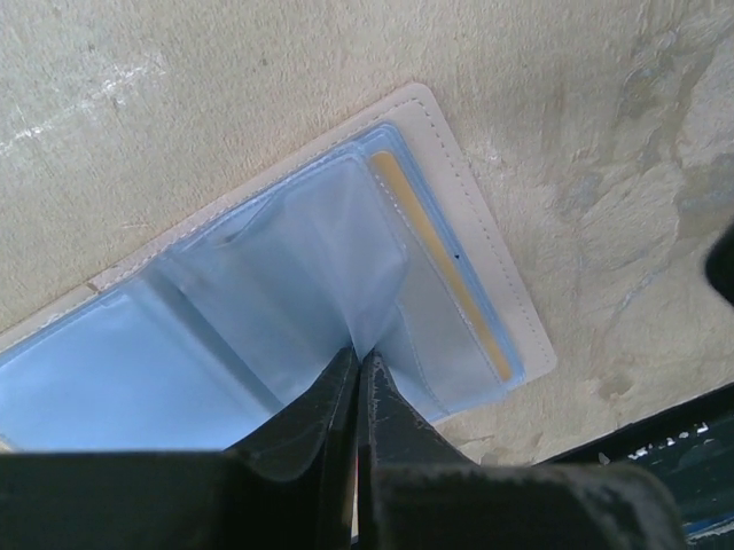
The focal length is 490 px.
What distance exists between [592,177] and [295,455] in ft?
0.38

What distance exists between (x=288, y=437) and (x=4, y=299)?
0.334ft

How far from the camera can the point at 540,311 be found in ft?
0.52

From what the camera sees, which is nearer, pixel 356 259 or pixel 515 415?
pixel 356 259

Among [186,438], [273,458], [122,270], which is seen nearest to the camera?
[273,458]

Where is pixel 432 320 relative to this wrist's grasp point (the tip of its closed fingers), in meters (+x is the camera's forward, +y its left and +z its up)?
(0.006, -0.022, 0.011)

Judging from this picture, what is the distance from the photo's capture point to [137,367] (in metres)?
0.15

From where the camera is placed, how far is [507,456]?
0.19 metres

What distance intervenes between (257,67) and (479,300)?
0.09 m

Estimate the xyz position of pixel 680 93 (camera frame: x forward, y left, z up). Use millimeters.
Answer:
(133, -87, 51)

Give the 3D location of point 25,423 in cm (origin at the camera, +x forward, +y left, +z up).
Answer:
(15.1, 10.3, -4.5)

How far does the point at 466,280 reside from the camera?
14.7cm

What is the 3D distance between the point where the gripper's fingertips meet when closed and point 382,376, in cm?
3.1

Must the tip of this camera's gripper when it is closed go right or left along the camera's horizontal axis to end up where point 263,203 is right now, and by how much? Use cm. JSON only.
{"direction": "left", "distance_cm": 2.5}

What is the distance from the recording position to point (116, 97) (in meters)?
0.12

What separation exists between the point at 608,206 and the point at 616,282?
0.092ft

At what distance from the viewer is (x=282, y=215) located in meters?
0.13

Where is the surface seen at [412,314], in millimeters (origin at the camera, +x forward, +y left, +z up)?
(152, -14, -12)

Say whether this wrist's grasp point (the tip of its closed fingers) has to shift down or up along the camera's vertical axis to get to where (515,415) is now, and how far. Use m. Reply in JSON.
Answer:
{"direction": "down", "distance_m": 0.026}

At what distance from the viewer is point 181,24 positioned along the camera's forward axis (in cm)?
11.2

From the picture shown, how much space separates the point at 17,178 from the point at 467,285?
121 mm

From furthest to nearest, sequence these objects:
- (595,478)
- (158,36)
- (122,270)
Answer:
(122,270) → (158,36) → (595,478)

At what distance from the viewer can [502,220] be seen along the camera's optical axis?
14.3 centimetres

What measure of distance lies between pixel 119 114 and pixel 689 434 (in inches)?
8.99

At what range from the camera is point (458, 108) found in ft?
0.42

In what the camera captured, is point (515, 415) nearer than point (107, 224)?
No

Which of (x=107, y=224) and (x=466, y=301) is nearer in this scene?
(x=107, y=224)
